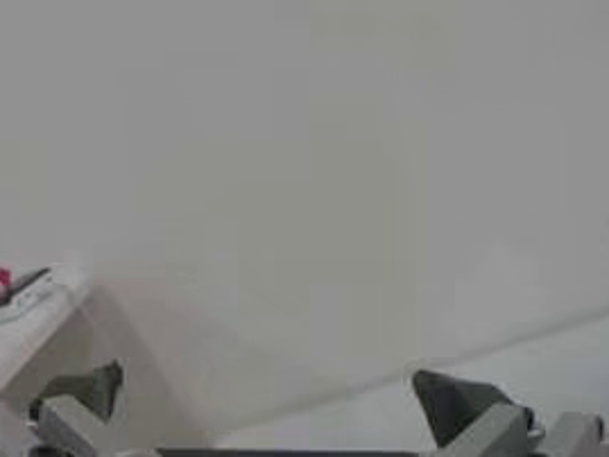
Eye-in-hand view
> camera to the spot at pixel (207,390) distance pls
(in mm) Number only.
764
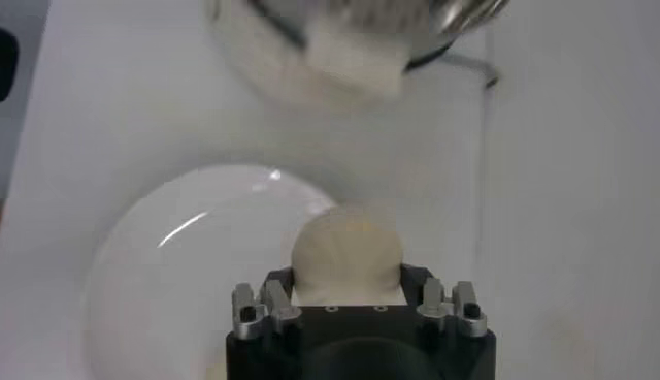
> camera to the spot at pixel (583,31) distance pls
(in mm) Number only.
446
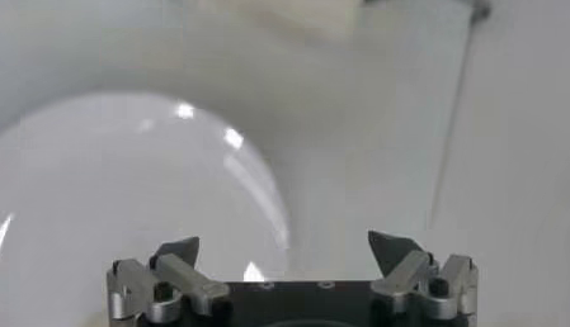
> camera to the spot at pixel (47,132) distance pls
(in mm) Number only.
346
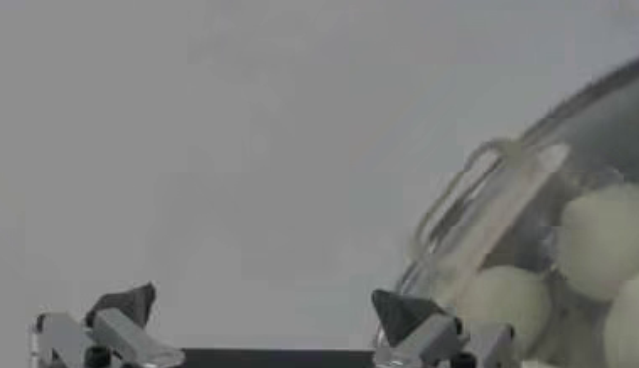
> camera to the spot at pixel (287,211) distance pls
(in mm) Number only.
646
